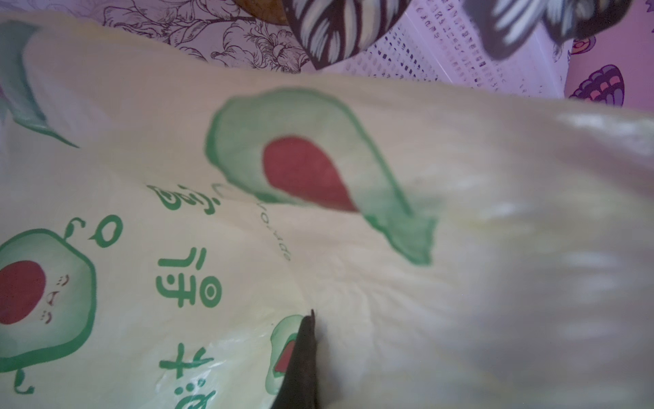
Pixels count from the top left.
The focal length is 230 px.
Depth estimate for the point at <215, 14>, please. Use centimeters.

22 centimeters.

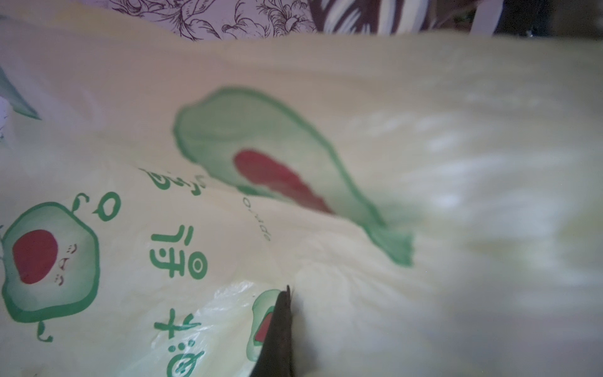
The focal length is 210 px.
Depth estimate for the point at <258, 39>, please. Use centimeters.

24 centimeters.

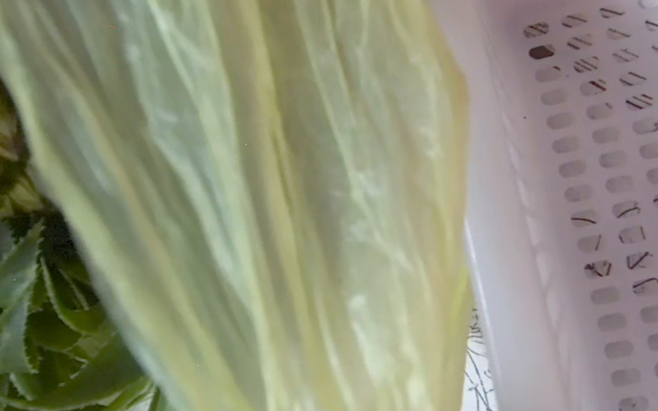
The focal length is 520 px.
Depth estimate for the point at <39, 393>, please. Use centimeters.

17 centimeters.

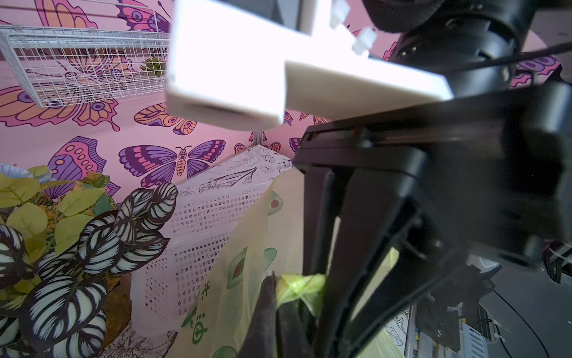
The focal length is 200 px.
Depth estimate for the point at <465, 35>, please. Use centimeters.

9 centimeters.

